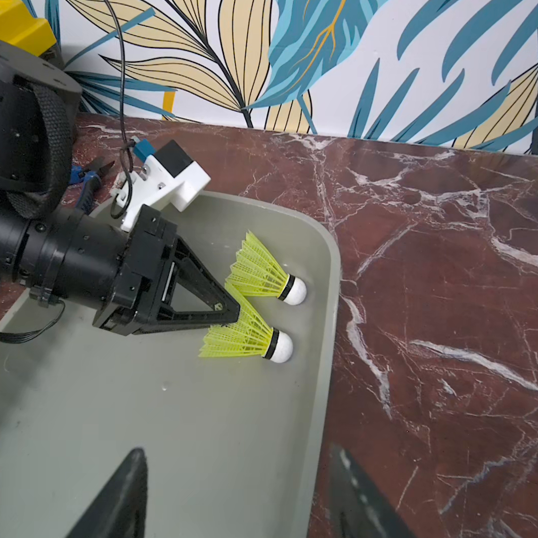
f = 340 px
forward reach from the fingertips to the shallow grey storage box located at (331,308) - 167 mm.
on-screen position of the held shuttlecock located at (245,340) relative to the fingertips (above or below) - Above.
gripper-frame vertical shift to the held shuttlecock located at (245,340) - 89 mm down.
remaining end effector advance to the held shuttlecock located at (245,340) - 169 mm.
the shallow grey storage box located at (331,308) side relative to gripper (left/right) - Right.
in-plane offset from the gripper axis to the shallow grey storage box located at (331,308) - 73 mm right, then 57 mm down.
